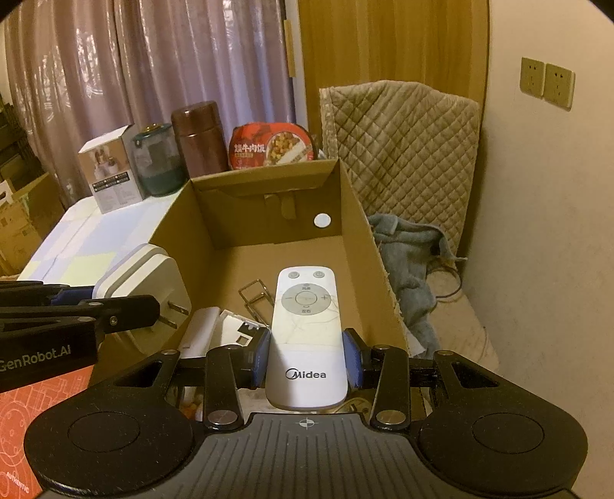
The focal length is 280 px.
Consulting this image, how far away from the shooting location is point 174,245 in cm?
31.6

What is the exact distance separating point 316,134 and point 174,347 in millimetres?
564

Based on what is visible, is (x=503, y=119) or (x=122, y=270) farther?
(x=503, y=119)

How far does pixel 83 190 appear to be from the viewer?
1.47m

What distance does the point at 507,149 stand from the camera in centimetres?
56.8

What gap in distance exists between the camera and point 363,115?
585mm

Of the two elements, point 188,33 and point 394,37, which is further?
point 188,33

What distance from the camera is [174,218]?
32.1cm

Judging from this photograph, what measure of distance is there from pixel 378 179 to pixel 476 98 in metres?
0.39

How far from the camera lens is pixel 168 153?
1.912 feet

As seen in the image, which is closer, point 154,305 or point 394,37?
point 154,305

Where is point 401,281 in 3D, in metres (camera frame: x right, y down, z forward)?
(0.251, 0.041, 0.722)

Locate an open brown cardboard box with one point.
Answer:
(357, 215)

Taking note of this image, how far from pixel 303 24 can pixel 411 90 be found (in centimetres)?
29.2

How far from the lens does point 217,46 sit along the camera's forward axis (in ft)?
3.48

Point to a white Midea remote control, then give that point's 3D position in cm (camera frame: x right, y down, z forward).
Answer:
(307, 330), at (0.1, 3.3, 14.5)

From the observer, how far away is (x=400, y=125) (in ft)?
1.95

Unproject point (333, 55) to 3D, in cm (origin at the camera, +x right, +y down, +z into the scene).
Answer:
(6.5, -48.2, 53.0)

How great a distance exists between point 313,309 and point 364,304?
5.99 inches
